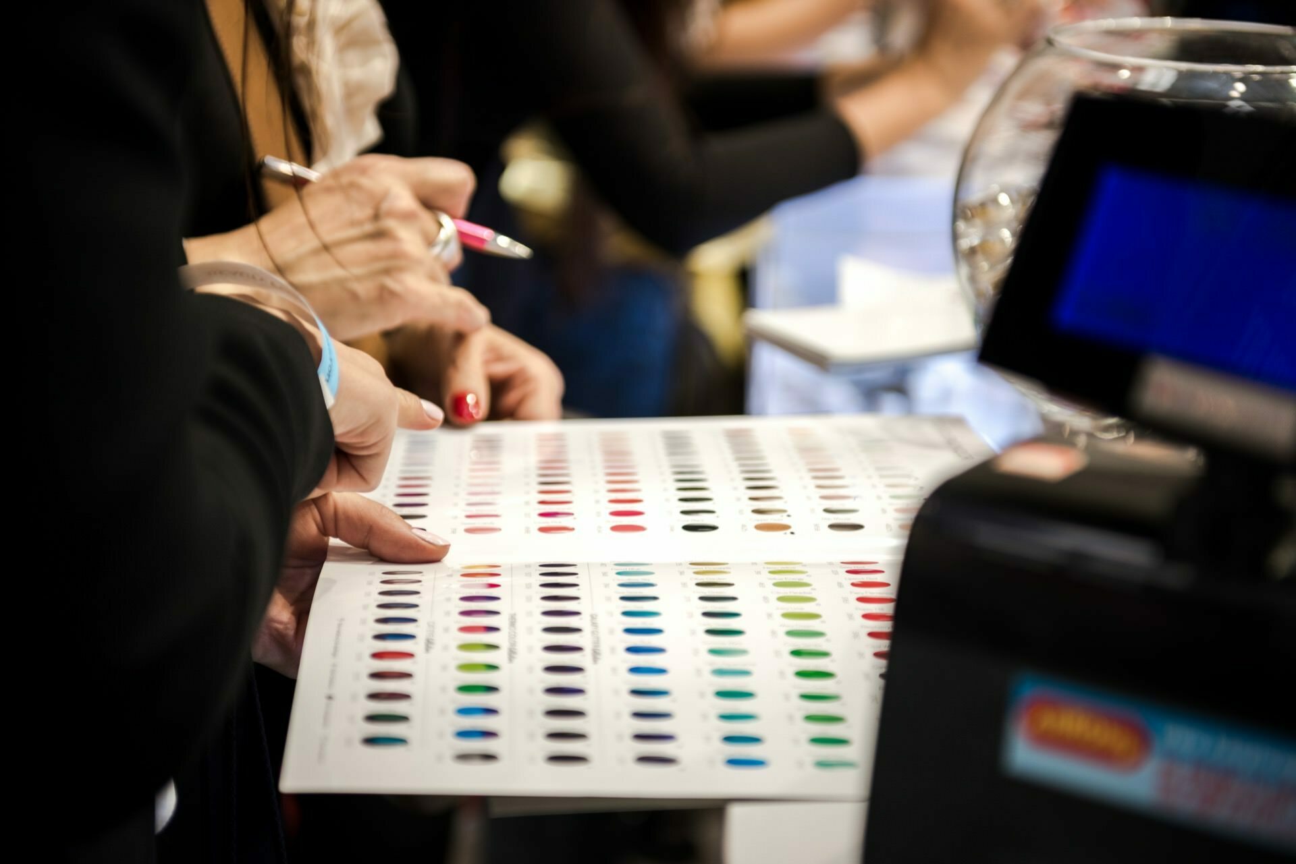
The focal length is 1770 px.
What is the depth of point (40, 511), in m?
0.554
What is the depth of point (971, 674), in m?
0.559
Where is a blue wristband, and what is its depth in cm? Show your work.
Location: (277, 288)
Endpoints: (204, 262), (341, 374)
Span in pixels = sqrt((341 - 204)**2 + (374 - 262)**2) = 177 px
Actual span ~ 7.3 cm
Depth = focal length * actual span / span in pixels = 1770 * 7.3 / 177 = 73.0 cm
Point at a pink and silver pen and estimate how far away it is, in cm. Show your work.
Location: (457, 226)
Endpoints: (260, 161), (530, 254)
Span in pixels = sqrt((530 - 260)**2 + (254 - 161)**2) = 286 px
Actual span ~ 15.5 cm
Depth = focal length * actual span / span in pixels = 1770 * 15.5 / 286 = 95.9 cm
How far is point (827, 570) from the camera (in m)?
0.747
